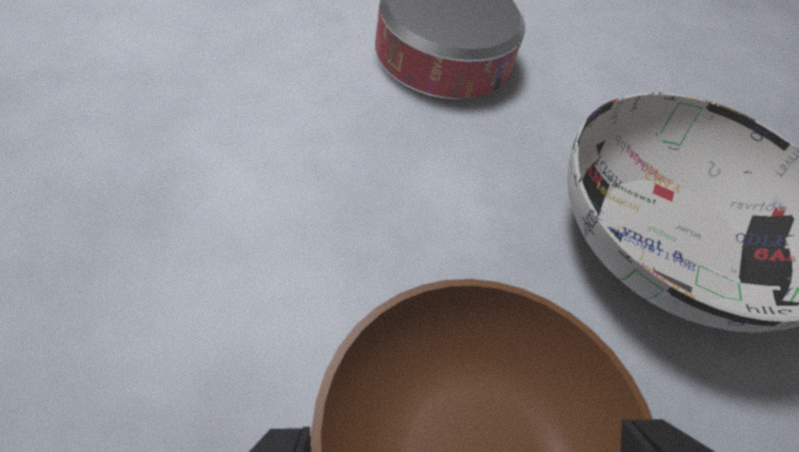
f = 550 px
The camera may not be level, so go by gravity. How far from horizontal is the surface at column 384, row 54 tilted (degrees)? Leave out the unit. 90
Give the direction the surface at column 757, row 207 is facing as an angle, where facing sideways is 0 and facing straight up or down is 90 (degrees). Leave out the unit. 52
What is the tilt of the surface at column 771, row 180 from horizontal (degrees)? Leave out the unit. 58
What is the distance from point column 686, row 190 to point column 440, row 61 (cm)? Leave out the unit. 14.9
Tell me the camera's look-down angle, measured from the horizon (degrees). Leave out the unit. 53
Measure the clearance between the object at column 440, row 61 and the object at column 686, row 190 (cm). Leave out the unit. 6.1
